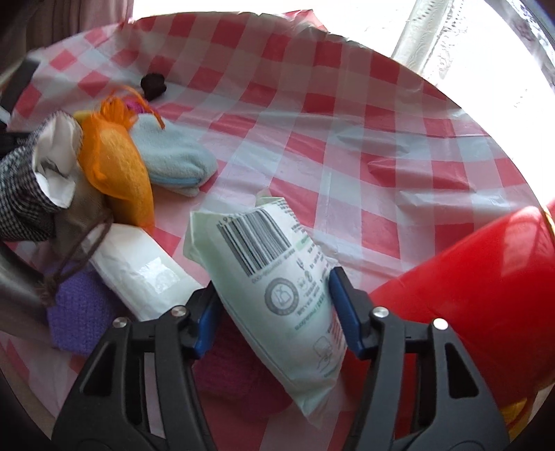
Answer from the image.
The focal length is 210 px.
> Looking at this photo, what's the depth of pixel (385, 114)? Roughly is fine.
31 centimetres.
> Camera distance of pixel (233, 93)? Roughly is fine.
34 centimetres.
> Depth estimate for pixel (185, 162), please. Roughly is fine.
18 centimetres.
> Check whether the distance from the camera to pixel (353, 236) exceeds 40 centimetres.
No.
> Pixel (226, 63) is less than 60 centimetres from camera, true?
Yes.
